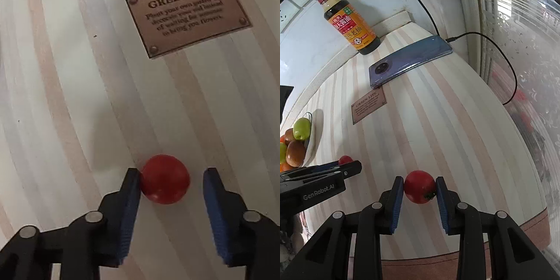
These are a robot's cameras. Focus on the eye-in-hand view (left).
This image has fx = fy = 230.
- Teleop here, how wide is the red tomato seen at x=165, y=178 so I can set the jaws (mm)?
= 26
